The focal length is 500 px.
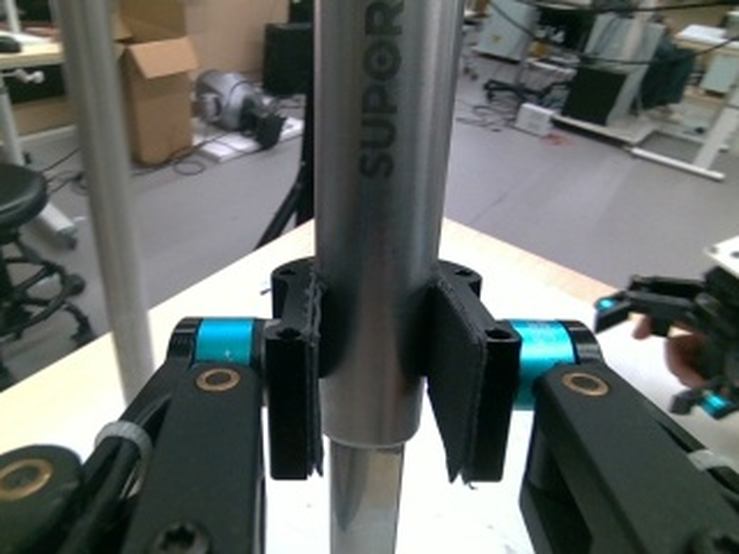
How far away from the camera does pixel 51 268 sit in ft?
4.428

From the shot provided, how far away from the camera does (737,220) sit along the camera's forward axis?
114.04 inches

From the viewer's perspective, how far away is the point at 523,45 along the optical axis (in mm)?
4877

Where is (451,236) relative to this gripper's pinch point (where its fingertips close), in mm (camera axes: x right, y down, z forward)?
(127, -71, 686)

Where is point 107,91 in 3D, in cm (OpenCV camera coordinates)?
(-9.3, -6.6, 16.9)

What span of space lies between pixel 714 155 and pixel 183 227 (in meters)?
3.429

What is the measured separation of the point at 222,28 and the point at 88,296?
82.88 inches

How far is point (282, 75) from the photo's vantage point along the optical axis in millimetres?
3299

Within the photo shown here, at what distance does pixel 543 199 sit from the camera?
2.740 metres

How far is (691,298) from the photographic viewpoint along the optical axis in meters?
0.483

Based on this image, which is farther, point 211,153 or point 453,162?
point 453,162

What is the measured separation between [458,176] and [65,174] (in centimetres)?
197.1

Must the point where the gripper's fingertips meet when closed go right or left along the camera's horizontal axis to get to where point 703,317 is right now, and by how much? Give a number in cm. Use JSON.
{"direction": "right", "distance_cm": 29.2}

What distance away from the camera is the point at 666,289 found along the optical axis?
0.496 meters

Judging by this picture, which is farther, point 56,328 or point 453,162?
point 453,162

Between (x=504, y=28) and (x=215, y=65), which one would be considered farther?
(x=504, y=28)

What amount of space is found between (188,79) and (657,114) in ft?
12.858

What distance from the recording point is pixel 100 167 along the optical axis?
0.180 m

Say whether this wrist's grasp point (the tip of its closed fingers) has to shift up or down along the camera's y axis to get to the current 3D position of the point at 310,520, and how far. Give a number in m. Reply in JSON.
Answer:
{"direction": "down", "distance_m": 0.178}

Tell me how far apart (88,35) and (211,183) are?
2205 millimetres

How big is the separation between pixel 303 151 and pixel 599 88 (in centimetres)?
295.8

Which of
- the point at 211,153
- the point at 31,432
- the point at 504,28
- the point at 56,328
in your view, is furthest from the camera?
the point at 504,28

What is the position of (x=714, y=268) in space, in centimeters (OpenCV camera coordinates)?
(29.7, -0.7, 46.0)

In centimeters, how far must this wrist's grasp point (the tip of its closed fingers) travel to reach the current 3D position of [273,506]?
32.5

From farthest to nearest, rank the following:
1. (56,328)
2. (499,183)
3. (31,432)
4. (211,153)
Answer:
1. (499,183)
2. (211,153)
3. (56,328)
4. (31,432)

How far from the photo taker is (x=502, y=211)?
8.332 feet

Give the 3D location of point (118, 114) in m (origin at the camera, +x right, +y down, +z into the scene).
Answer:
(-0.092, -0.060, 0.176)
